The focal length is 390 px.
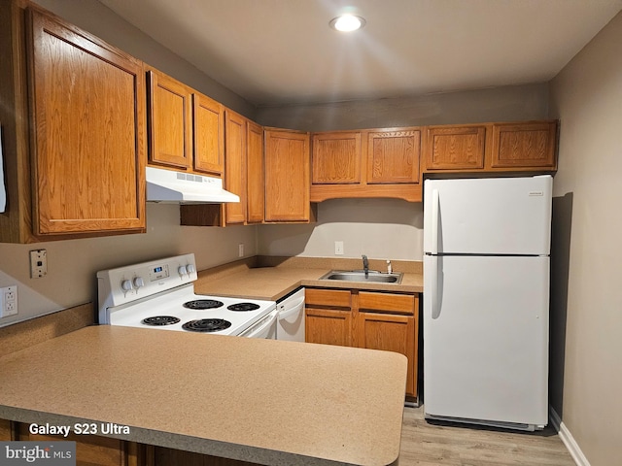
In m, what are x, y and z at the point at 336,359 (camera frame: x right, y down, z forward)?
(0.10, 0.47, 1.45)

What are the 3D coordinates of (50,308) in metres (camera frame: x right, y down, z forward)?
(-1.13, 0.33, 1.69)

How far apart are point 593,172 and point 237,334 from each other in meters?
2.12

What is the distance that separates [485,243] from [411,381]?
1.14 metres

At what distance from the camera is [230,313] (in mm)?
2162

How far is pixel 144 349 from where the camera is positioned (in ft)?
5.08

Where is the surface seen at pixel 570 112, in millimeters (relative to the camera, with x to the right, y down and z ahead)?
(1674, -779, 2512)

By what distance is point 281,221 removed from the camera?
10.5ft

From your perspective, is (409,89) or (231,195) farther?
(409,89)

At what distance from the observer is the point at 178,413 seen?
3.51ft

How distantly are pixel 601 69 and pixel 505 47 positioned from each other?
51cm

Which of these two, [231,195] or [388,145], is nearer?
[231,195]

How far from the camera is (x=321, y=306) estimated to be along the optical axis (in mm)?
3010

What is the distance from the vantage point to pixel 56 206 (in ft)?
4.31

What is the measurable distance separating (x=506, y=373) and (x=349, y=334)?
1078mm

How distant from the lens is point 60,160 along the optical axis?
1319mm

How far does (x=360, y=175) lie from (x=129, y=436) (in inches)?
98.0

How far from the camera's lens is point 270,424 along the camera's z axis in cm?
100

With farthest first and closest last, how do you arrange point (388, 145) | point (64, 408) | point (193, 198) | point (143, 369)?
1. point (388, 145)
2. point (193, 198)
3. point (143, 369)
4. point (64, 408)

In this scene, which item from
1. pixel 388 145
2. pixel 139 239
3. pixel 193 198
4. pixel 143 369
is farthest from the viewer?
pixel 388 145

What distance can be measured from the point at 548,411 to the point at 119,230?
2.91 meters

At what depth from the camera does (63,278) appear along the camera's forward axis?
5.73 ft
